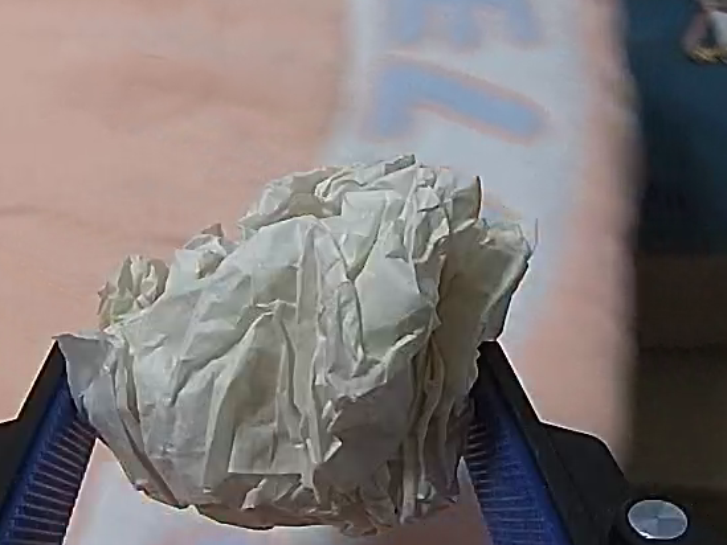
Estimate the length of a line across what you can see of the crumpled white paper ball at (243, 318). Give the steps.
Physical size ≈ 4.8 cm
Opposite edges: (111, 278), (472, 387)
Size in pixels = √((472 - 111)² + (387 - 278)²) = 377 px
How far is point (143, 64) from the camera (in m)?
0.28
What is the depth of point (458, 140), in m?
0.24
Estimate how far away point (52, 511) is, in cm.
8.7
